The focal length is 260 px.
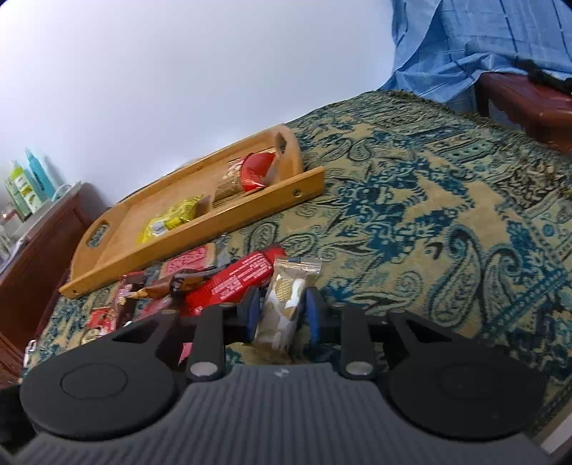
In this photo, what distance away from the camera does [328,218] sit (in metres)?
0.23

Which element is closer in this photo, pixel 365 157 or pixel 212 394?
pixel 212 394

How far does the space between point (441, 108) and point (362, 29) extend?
36.8 cm

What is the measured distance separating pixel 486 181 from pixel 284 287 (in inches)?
8.30

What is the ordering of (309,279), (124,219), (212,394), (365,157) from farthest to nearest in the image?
1. (124,219)
2. (365,157)
3. (309,279)
4. (212,394)

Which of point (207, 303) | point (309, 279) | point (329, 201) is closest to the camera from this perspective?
point (309, 279)

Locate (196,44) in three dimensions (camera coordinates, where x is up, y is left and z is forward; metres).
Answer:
(0.451, 0.212, 0.518)

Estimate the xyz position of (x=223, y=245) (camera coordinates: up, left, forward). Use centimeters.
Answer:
(-1.7, 5.7, 25.1)

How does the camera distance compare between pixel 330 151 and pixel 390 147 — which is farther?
pixel 330 151

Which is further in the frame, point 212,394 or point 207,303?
point 207,303

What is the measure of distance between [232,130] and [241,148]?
0.759ft

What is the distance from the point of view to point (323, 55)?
579 mm

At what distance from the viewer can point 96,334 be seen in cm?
19.8

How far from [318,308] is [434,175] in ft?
0.65

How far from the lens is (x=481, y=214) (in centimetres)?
16.8

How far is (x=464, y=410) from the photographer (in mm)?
35

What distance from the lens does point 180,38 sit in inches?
19.65

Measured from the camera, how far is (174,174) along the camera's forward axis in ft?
1.53

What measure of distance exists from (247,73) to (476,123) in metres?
0.52

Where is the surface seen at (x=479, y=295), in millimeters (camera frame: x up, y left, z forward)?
(-41, -120, 127)

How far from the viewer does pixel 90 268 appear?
0.31 meters

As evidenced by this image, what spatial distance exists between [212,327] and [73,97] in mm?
812

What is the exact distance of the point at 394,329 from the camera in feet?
0.25
